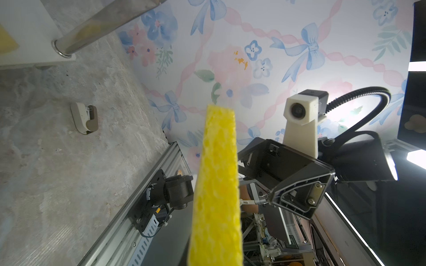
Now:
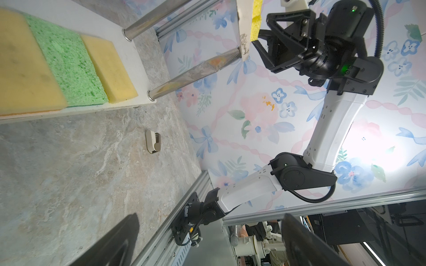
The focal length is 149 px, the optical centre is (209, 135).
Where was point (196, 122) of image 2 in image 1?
[157, 86]
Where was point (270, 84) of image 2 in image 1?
[243, 35]
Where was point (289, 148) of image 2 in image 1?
[262, 114]
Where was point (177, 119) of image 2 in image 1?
[128, 83]
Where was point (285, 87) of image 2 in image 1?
[261, 39]
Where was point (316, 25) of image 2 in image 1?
moved
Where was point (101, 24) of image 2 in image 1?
out of view
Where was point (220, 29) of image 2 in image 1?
out of view
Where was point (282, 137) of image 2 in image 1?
[255, 101]
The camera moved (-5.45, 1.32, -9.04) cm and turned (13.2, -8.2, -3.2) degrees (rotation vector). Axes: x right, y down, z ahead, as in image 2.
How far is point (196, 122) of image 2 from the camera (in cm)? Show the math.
In image 1: (157, 86)
Lens distortion: small
Without the rotation = (157, 86) rotated by (-13.2, 8.2, 3.2) degrees = (183, 121)
Shift in x = 183 - 196 = -13 px
Pixels from centre = 183 - 209 = -26 px
Depth = (focal length * move right - pixels from centre * move ahead) / shift = (149 * (-5.45) - (-26) * (-9.04)) / (-13) = (-812.05 - 235.04) / (-13) = -1047.09 / (-13) = 80.5 cm
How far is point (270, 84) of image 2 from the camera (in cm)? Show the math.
In image 1: (243, 35)
Lens distortion: small, but non-square pixels can throw off triangulation
Depth by eye: about 68.5 cm
